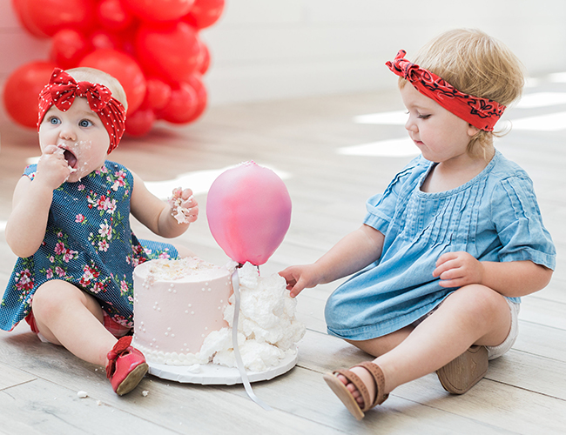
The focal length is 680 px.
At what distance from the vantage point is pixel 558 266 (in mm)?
1672

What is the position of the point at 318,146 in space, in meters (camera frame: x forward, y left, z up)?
(3.25, -0.17, 0.34)

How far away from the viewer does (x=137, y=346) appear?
3.68 ft

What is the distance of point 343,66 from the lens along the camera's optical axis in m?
5.38

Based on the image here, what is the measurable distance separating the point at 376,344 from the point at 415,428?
0.23m

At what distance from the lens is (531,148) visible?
10.6 ft

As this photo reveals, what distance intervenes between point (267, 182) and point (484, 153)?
0.37 meters

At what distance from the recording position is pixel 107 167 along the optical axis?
126 centimetres

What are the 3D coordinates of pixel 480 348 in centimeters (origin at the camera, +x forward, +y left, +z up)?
(110, -32, -21)

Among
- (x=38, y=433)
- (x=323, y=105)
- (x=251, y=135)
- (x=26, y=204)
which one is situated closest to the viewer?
(x=38, y=433)

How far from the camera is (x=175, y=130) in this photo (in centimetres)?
362

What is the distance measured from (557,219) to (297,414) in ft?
4.52

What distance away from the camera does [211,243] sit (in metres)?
1.81

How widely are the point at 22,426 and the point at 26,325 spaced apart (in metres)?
0.40

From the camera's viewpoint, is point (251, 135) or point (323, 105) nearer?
point (251, 135)

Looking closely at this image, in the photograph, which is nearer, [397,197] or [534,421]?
[534,421]

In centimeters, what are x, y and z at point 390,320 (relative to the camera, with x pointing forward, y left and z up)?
(116, -18, -18)

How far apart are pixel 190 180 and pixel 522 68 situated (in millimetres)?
1588

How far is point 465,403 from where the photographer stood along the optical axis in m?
1.03

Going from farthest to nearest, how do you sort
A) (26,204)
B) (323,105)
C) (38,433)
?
(323,105), (26,204), (38,433)

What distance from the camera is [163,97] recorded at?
9.97ft

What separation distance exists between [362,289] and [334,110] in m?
3.33
